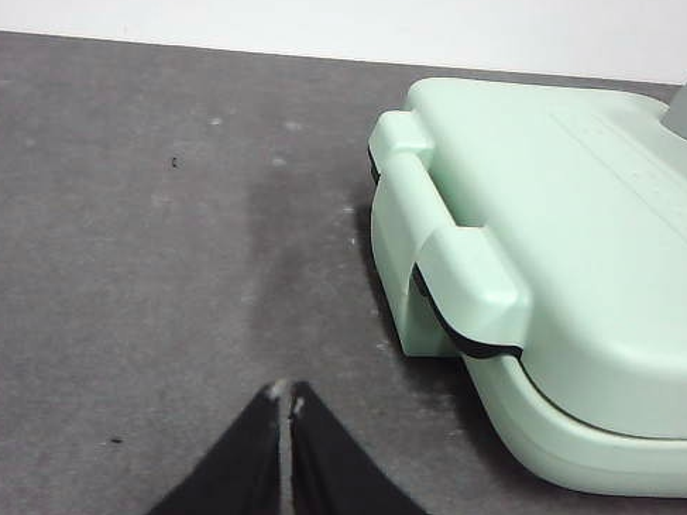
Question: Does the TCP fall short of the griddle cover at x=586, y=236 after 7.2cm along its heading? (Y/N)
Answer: Y

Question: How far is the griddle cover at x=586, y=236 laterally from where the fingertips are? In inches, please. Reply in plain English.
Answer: The TCP must translate sideways to align with the griddle cover at x=586, y=236, by 4.4in right.

